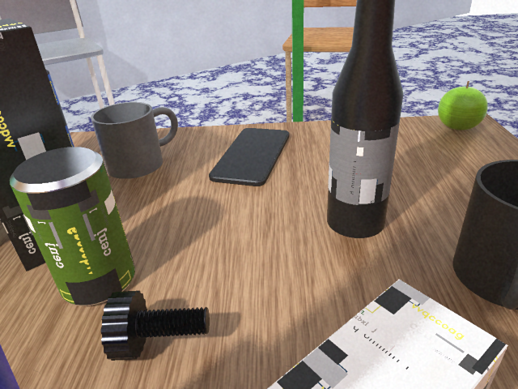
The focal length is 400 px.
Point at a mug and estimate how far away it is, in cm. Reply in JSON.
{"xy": [131, 138], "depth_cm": 50.1}
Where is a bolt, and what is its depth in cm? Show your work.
Location: (138, 324)
Edge pixels: (102, 325), (209, 325)
Size in the image = 209 - 102 = 107 px
Actual size ≈ 7.2 cm
Depth = focal length × actual size / size in the image = 400 × 7.2 / 107 = 26.9 cm
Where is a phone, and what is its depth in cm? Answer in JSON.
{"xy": [250, 157], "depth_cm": 54.1}
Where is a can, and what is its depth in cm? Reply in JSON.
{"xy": [75, 223], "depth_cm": 29.8}
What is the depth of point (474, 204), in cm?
31.5
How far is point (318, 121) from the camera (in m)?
0.649
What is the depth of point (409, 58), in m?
3.229
